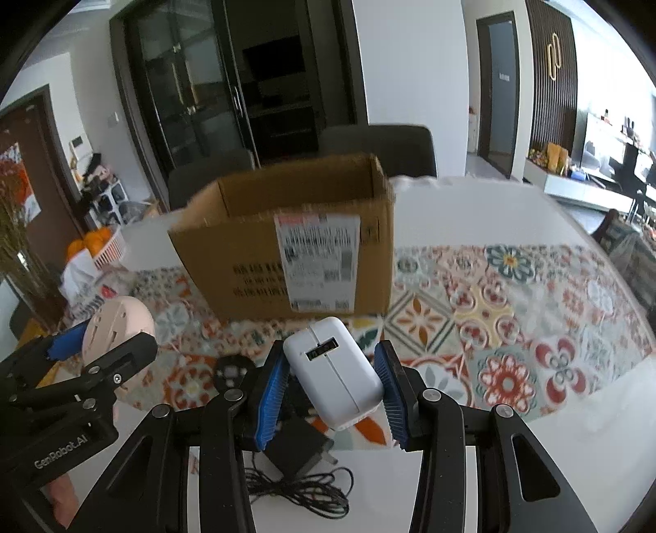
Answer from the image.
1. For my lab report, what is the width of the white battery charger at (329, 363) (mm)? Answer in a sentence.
Edge to edge, the white battery charger at (329, 363) spans 27 millimeters.
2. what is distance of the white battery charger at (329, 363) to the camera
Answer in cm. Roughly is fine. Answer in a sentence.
From the viewpoint of this photo, the white battery charger at (329, 363) is 9 centimeters away.
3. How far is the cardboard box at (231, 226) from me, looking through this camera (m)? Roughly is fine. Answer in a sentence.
Looking through the camera, the cardboard box at (231, 226) is about 0.22 meters away.
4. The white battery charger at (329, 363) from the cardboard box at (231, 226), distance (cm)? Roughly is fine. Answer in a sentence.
The segment joining the white battery charger at (329, 363) and the cardboard box at (231, 226) has a length of 17 centimeters.
